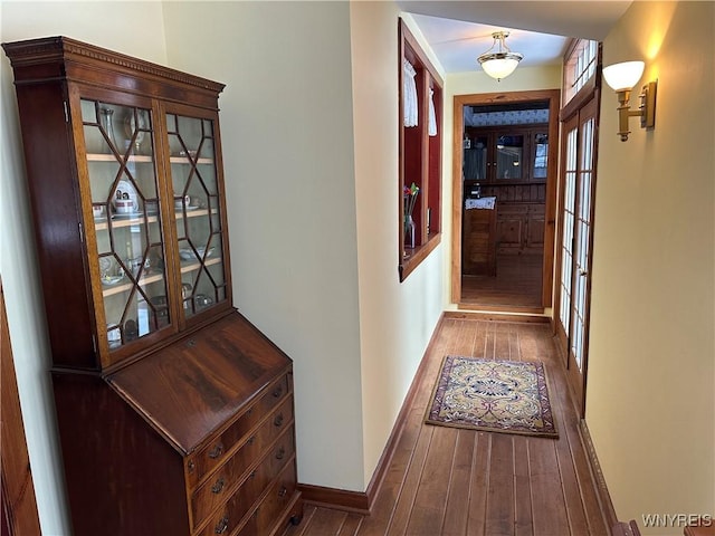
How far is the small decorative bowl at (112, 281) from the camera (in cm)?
170.6
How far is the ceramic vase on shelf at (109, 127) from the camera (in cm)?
164.7
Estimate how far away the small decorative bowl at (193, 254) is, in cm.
205.9
